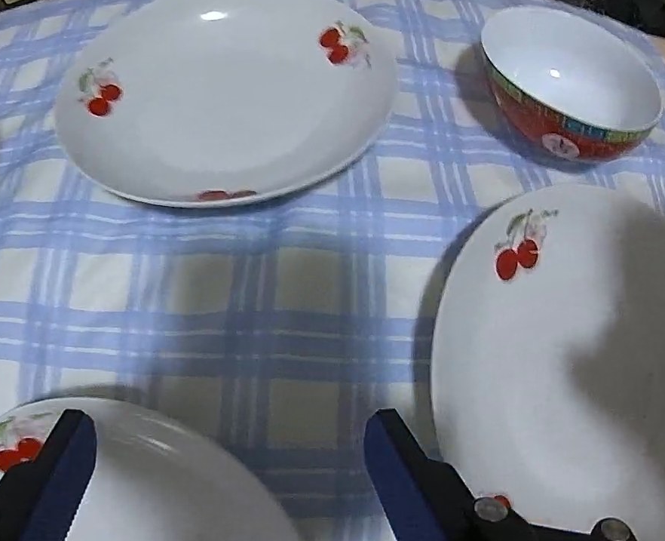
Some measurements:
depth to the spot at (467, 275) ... 7.5 inches
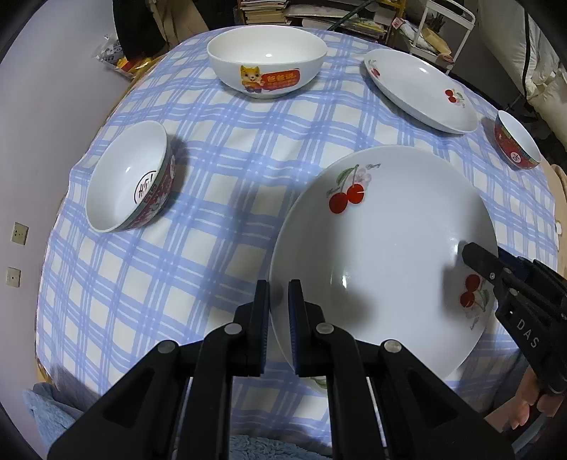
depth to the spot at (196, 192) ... 7.5 inches
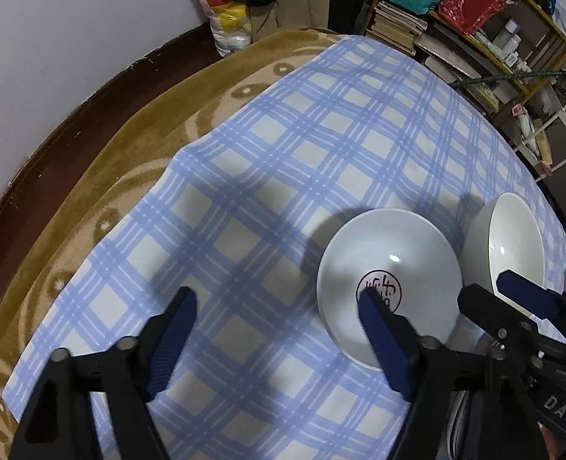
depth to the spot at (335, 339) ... 5.5 inches
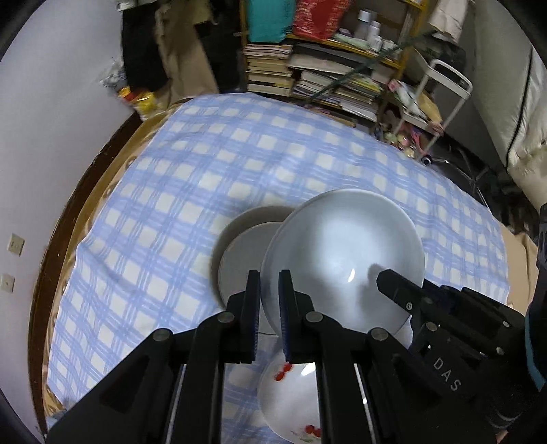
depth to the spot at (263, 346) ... 8.4 inches
